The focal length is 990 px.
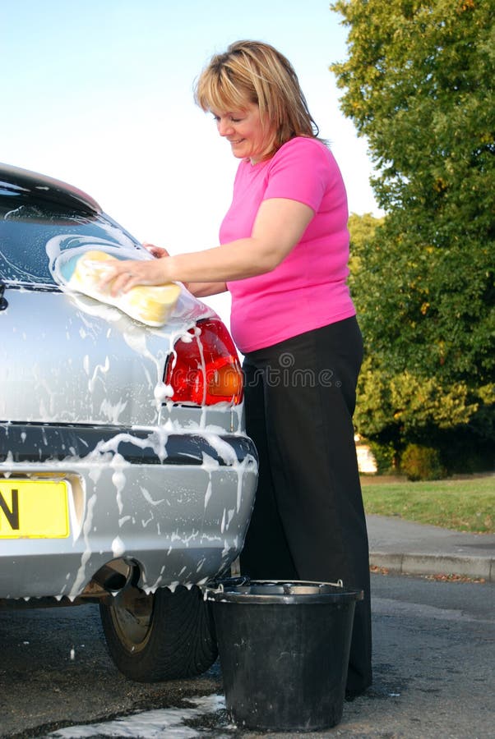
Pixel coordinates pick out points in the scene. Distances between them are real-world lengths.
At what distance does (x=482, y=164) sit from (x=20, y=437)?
14979 mm

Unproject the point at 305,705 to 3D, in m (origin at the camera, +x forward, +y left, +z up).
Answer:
(2.76, -0.16, -0.93)

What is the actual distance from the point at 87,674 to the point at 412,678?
1166 mm

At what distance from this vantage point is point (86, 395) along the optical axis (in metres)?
2.70

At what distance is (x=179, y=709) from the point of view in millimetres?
3049

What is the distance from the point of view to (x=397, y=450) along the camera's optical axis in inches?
1474

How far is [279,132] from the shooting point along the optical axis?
322 centimetres

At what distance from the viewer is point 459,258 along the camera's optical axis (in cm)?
1634

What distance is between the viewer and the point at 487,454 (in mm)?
38312

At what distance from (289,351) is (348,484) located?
0.47m

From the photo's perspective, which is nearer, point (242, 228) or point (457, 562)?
point (242, 228)

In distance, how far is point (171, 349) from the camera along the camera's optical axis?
2.84m

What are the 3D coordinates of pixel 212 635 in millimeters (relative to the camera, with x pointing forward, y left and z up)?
(3332, 117, -891)

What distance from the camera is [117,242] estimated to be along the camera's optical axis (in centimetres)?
320

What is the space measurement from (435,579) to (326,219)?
468 cm

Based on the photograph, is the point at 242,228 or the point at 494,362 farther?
the point at 494,362

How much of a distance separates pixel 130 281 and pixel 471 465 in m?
36.1

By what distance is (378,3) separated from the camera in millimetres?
19750

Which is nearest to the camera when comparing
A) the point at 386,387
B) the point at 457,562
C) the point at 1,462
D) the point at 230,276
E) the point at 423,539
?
the point at 1,462

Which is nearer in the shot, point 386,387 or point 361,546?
point 361,546

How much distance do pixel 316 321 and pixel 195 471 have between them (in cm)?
74

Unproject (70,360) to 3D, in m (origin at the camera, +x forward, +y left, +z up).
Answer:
(2.69, 0.48, 0.02)

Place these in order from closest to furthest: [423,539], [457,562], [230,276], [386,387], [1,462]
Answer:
[1,462] < [230,276] < [457,562] < [423,539] < [386,387]
